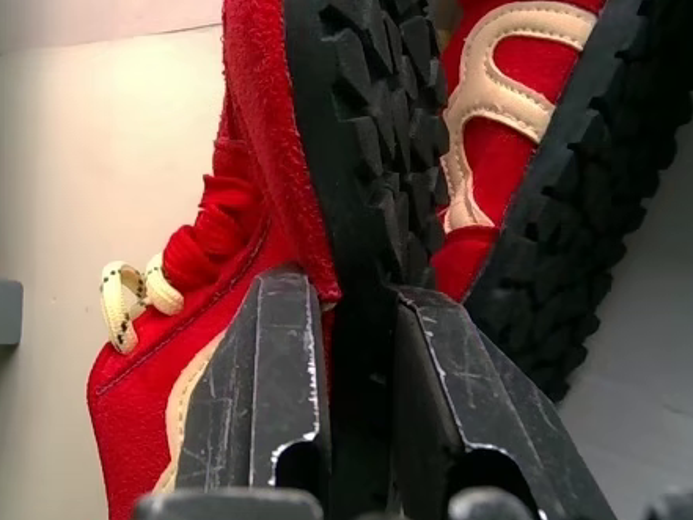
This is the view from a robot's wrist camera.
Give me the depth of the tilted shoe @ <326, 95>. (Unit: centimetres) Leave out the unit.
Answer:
9.0
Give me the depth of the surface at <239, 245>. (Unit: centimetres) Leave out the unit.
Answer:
12.7
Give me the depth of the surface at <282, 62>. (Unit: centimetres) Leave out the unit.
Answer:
8.8
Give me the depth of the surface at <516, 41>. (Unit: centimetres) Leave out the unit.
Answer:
16.0
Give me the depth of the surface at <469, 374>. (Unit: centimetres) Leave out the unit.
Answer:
7.2
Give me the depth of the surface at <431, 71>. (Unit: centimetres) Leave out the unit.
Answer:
12.4
